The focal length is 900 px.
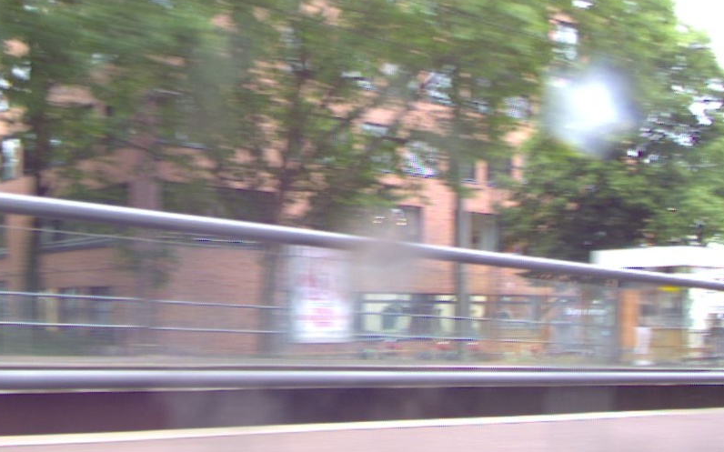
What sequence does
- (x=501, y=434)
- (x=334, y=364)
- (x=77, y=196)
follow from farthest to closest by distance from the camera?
(x=77, y=196), (x=334, y=364), (x=501, y=434)

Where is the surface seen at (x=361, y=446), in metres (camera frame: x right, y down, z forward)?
(0.00, 1.21, 5.06)

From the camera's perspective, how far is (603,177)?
108 feet

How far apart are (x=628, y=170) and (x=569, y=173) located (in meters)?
1.91

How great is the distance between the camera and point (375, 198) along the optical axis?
92.0ft

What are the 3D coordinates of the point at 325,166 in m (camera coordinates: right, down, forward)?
(-1.22, -1.76, 28.83)

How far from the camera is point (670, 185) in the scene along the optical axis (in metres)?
32.9

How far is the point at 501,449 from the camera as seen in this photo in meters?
5.25

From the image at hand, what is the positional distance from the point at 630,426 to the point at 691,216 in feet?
95.3

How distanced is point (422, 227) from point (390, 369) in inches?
1067

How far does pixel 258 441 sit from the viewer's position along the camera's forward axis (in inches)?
193

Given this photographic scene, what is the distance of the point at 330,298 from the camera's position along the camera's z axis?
17.0 m

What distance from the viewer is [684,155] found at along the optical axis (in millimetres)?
33397

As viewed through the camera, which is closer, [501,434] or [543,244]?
[501,434]

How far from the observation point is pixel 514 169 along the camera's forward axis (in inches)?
1496

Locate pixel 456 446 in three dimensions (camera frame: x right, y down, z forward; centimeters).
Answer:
(54, 124, 524)

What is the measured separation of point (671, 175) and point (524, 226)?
6269 millimetres

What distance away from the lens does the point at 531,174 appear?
3382 centimetres

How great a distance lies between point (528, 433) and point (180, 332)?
2768 cm

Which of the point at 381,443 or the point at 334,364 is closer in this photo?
the point at 381,443

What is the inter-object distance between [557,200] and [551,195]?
0.28 metres

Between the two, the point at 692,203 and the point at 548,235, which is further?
the point at 548,235

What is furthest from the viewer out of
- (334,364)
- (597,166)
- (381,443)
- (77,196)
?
(597,166)
